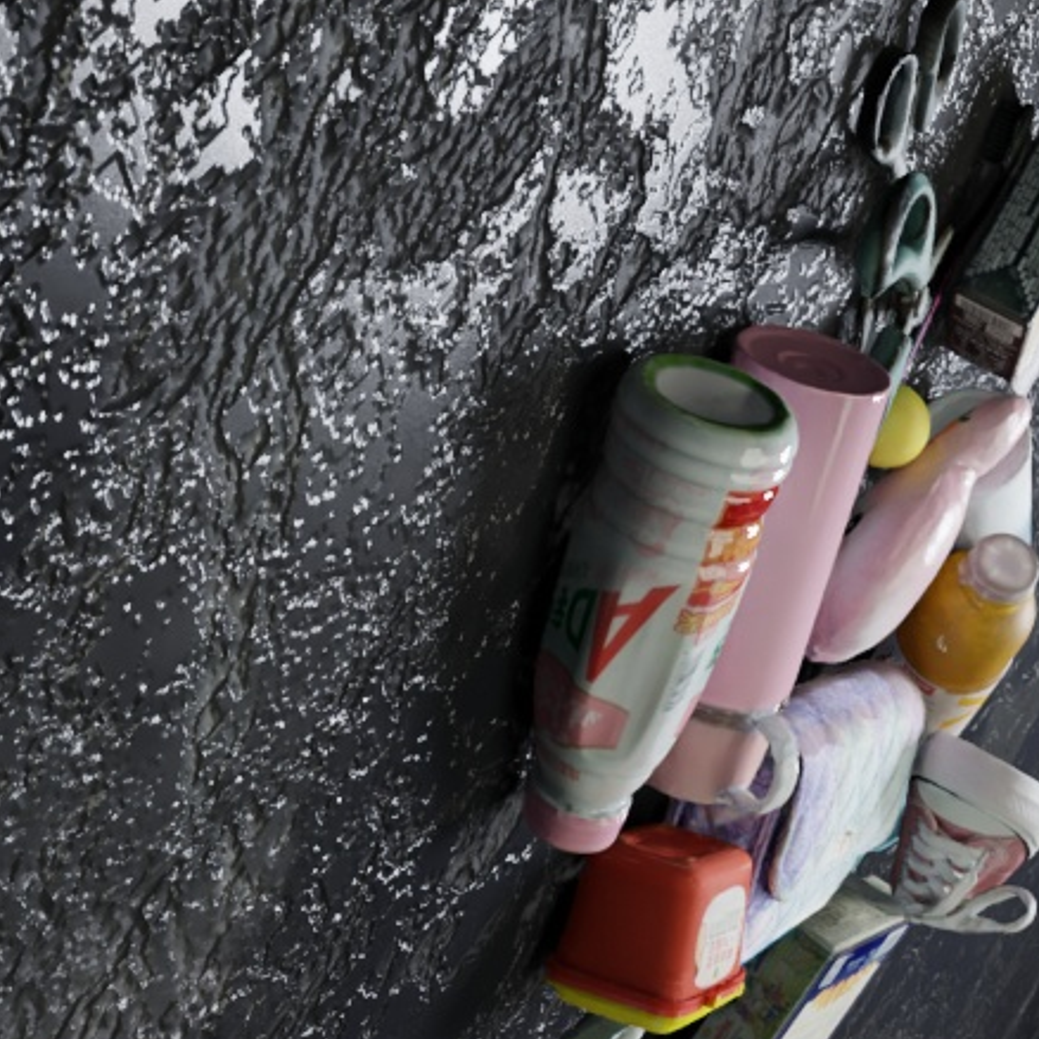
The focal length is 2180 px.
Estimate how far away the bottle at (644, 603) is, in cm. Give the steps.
Edge pixels: (728, 365), (553, 847)
Physical span across the line of sight ~ 19.3 cm
Span in pixels = sqrt((728 - 553)**2 + (847 - 365)**2) = 513 px
Distance from the camera = focal length * physical span / span in pixels = 2180 * 19.3 / 513 = 82.0 cm
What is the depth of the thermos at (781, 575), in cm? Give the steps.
Edge pixels: (806, 328), (716, 800)
Physical span across the line of sight ~ 19.9 cm
Span in pixels = sqrt((806 - 716)**2 + (800 - 328)**2) = 481 px
Distance from the camera = focal length * physical span / span in pixels = 2180 * 19.9 / 481 = 90.2 cm
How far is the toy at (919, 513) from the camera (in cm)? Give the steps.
Edge pixels: (1008, 395), (811, 663)
Physical span across the line of sight ~ 16.3 cm
Span in pixels = sqrt((1008 - 811)**2 + (663 - 395)**2) = 333 px
Distance from the camera = focal length * physical span / span in pixels = 2180 * 16.3 / 333 = 106.7 cm
